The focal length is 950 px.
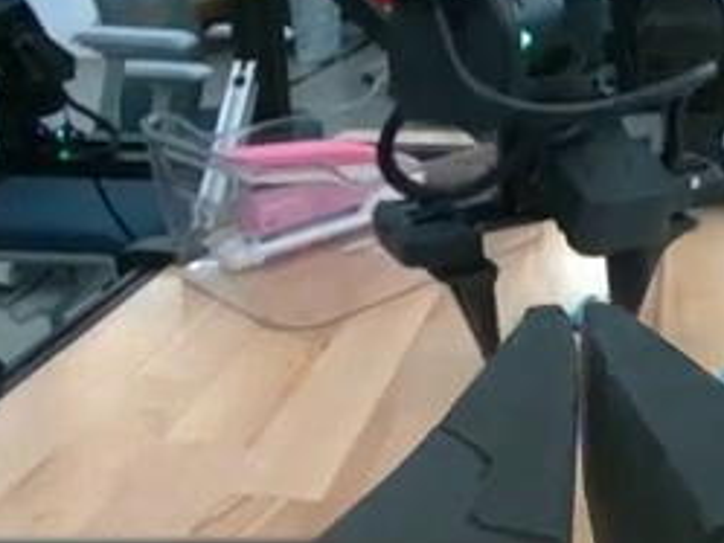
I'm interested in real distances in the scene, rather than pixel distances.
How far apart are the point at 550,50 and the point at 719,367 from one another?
0.207m

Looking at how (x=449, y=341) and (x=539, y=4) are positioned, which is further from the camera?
(x=449, y=341)

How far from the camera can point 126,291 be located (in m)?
0.638

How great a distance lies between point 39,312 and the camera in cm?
175.0

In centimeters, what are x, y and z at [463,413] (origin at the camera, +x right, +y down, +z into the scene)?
(0.8, 1.1, 7.6)

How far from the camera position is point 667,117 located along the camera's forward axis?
69.2 cm

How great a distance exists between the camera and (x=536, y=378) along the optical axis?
8.2 cm

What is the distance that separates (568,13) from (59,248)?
133.5cm

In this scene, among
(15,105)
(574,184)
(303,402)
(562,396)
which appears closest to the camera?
(562,396)

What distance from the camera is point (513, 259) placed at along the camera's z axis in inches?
25.21

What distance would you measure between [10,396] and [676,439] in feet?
1.621

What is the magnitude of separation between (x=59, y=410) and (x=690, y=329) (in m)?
0.340

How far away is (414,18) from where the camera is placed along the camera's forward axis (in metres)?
0.380

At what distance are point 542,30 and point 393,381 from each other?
20.9 cm

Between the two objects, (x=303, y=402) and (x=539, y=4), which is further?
(x=303, y=402)

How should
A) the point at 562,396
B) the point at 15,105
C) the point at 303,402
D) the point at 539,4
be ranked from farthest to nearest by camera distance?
the point at 15,105, the point at 303,402, the point at 539,4, the point at 562,396

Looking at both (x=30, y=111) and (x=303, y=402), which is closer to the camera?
(x=303, y=402)

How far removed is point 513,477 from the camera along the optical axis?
0.065 metres

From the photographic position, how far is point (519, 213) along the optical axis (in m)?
0.451

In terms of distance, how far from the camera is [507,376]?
0.083 m

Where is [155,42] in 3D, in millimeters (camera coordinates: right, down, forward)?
(-438, -498, 2071)

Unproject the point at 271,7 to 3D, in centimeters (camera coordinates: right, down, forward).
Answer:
(-7.1, -21.4, 76.2)

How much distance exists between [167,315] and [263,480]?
196 mm
